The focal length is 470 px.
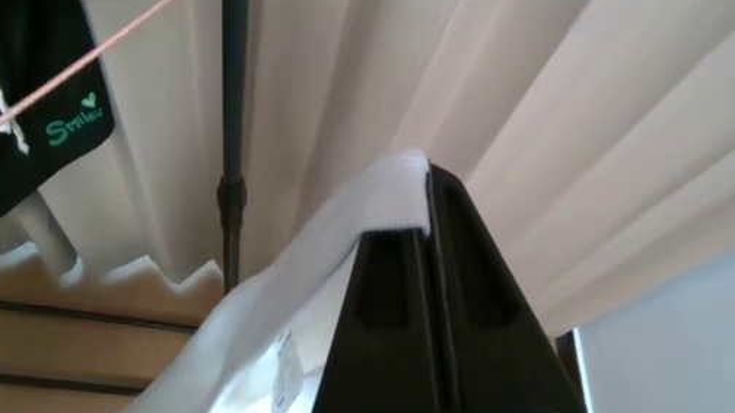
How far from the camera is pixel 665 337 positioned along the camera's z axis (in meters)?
1.077

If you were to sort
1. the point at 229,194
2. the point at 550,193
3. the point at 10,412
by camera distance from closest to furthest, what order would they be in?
the point at 229,194 < the point at 550,193 < the point at 10,412

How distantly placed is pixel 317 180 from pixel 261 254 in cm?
32.3

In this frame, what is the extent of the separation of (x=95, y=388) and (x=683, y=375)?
130.8 cm

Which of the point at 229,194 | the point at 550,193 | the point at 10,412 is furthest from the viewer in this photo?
the point at 10,412

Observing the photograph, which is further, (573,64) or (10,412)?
(10,412)

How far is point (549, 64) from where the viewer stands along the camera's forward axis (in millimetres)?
593

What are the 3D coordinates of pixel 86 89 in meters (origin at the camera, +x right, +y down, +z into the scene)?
(-0.389, -0.162, 0.667)

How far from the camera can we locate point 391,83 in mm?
656

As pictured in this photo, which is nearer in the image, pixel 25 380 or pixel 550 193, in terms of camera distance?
pixel 550 193

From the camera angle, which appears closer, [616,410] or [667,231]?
[667,231]

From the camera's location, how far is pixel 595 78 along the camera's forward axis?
0.609 meters

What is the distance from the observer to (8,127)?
20.37 inches

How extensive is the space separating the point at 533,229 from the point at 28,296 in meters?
1.178

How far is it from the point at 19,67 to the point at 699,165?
933mm

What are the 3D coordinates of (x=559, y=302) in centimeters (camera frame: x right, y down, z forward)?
(52.4, 26.3, 128.7)

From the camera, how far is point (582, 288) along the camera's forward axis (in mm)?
1192

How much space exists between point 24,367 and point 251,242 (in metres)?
0.590

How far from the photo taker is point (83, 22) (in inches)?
23.20

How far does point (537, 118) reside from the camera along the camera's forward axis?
2.232 feet

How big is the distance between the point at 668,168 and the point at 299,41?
60.5 cm

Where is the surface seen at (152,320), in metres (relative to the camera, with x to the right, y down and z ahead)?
(-0.534, 0.283, 1.201)

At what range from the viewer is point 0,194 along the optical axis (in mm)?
614
